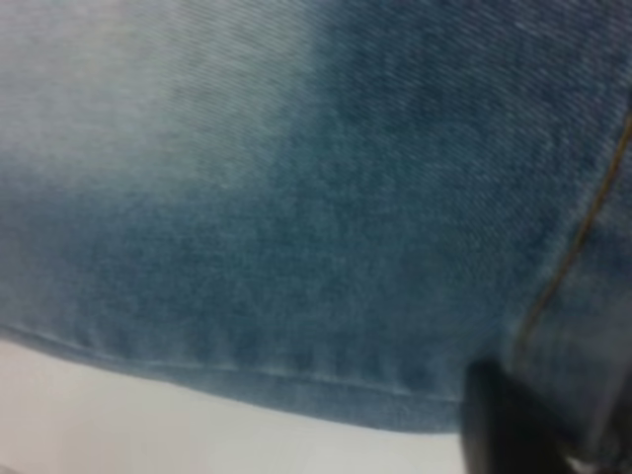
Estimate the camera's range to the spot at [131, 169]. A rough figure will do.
174 mm.
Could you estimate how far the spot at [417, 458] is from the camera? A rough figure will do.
165 mm.
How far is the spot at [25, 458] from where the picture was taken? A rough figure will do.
306 mm.
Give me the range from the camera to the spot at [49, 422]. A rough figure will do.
280 mm.
